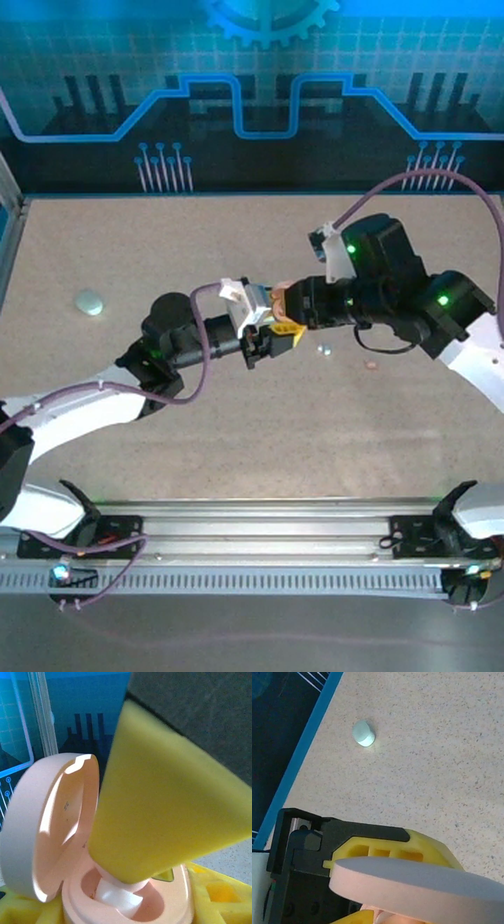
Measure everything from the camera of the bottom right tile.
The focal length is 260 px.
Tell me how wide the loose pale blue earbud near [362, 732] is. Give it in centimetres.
4.1 centimetres.

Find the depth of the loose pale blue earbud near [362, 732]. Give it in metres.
0.536 metres.

